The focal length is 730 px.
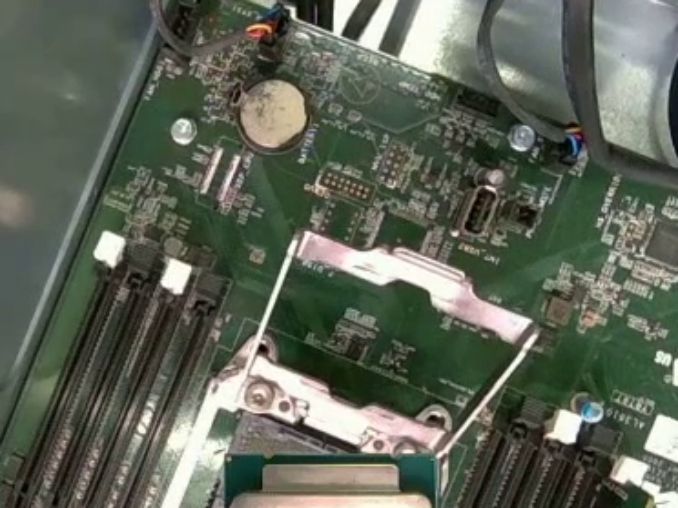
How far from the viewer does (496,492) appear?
216 millimetres

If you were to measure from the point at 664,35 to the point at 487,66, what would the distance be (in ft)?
0.319

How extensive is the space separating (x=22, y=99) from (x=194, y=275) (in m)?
0.073

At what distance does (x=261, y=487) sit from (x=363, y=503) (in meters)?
0.022

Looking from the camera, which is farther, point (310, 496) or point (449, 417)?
point (449, 417)

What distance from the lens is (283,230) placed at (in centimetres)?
21.6

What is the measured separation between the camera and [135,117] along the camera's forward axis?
0.704 feet

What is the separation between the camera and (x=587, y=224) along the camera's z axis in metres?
0.220

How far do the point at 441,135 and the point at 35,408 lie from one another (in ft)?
0.485

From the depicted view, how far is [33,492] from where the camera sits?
0.686ft

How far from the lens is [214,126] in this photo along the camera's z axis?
0.216 metres

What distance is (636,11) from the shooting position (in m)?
0.236

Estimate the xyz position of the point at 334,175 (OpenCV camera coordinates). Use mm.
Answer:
(-2, -23, 217)

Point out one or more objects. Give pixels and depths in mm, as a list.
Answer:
- cover [405, 277]: 211 mm

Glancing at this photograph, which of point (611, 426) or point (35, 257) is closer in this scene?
point (35, 257)

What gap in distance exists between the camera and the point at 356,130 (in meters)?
0.217

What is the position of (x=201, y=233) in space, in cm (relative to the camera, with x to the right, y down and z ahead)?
(-4.2, -0.6, 21.5)

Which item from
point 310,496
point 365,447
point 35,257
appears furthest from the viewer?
point 365,447
